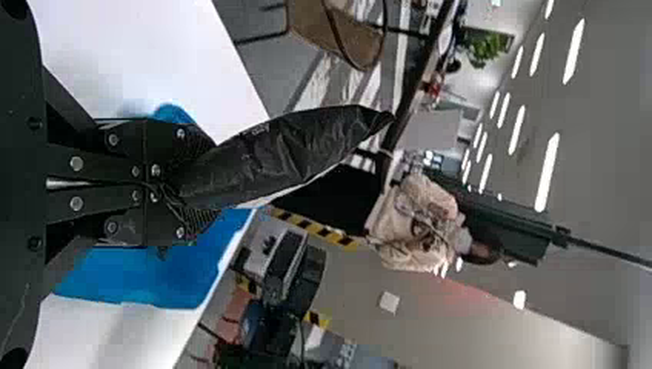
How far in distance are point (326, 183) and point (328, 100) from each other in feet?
5.01

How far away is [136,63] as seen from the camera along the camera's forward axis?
41.6 cm

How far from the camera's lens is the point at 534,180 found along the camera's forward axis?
210.17 inches

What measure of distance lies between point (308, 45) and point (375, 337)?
2235 millimetres

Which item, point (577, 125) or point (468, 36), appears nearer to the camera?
point (577, 125)

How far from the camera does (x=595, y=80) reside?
4.41 meters

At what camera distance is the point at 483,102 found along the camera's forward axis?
9563mm

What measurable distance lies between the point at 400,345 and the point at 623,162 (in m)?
2.96

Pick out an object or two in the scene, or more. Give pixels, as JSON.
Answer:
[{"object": "black packet", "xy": [292, 151]}]

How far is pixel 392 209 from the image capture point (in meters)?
1.83

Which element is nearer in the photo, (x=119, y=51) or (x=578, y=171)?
(x=119, y=51)

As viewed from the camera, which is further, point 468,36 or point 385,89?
point 468,36

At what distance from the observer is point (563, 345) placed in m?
2.16

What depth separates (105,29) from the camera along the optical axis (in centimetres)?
36.6

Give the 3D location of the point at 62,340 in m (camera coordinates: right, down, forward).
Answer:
(-0.366, 0.218, 0.457)

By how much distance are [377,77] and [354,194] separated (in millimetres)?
3381

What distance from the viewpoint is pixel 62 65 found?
339 mm

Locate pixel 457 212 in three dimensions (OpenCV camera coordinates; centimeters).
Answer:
(72.7, 16.5, 184.4)
